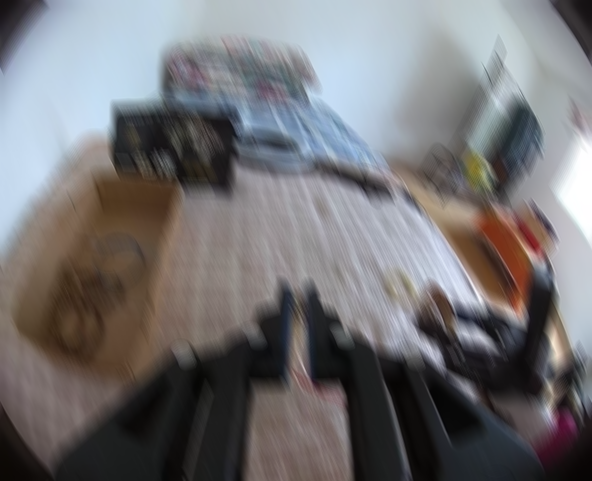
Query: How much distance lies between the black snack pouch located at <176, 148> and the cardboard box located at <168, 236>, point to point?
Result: roughly 18.7 centimeters
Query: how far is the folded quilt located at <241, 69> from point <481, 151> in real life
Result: roughly 211.7 centimeters
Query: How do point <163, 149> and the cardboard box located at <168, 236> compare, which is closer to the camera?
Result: the cardboard box located at <168, 236>
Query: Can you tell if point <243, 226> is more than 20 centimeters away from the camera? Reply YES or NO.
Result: YES
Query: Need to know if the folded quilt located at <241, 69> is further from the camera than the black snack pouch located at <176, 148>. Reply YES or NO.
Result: YES
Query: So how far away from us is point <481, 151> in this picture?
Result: roughly 152.0 centimeters
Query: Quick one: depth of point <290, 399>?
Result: roughly 18.8 centimeters
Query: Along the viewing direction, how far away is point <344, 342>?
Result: roughly 7.5 centimeters
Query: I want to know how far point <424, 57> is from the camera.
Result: roughly 123.2 centimeters
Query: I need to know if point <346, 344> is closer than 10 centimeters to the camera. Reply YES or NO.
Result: YES
